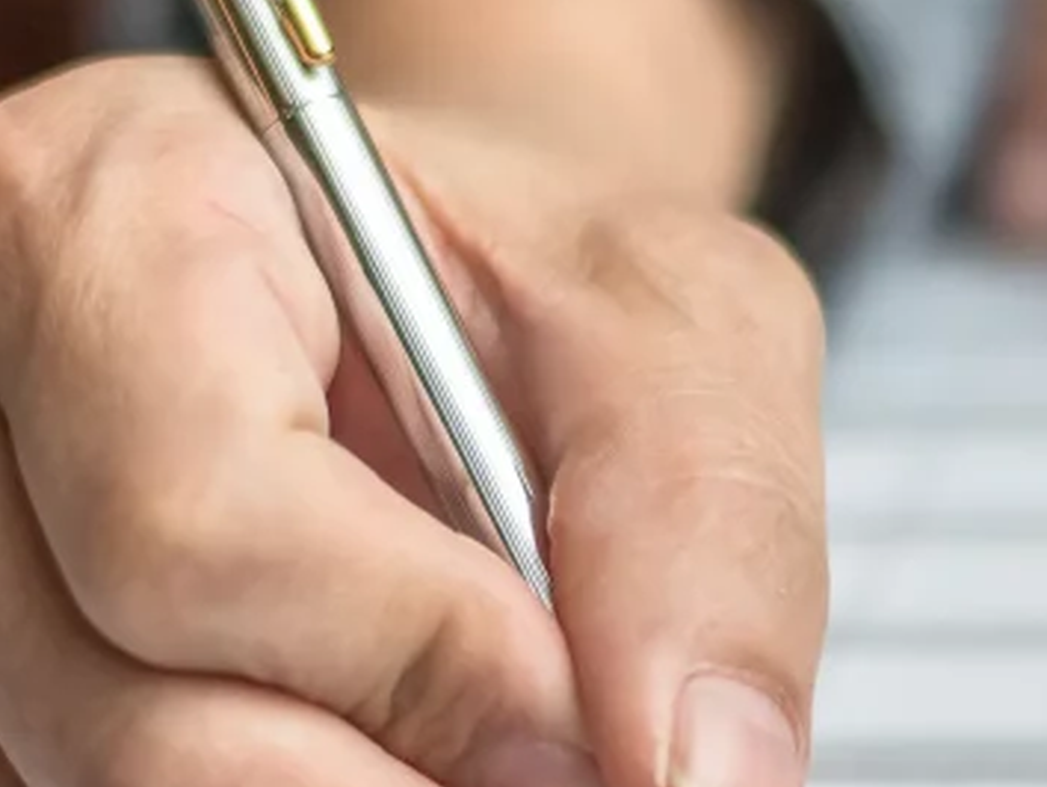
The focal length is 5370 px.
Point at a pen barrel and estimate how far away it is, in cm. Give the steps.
Pixel: (409, 332)
Opposite edges: (300, 107), (548, 605)
Span in the image = sqrt((548 - 300)^2 + (605 - 107)^2) = 556 px
Actual span: about 4.6 cm
Depth = focal length * actual span / span in the image = 5370 * 4.6 / 556 = 44.4 cm
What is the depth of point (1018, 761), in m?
0.490
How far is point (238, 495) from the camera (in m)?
0.426
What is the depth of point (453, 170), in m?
0.470
